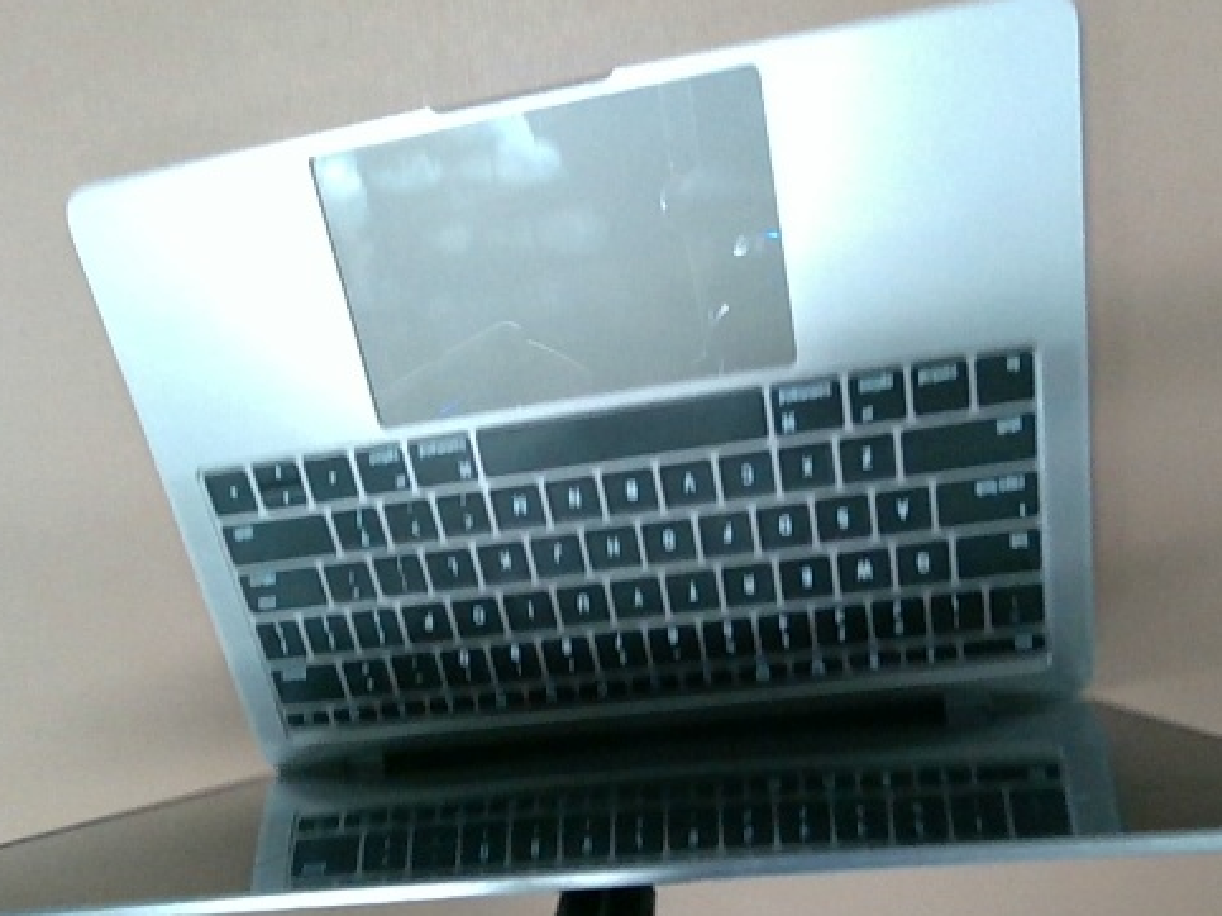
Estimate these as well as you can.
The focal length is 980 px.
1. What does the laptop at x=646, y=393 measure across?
Close to 204 millimetres.
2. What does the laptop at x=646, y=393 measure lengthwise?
Roughly 303 millimetres at its longest.
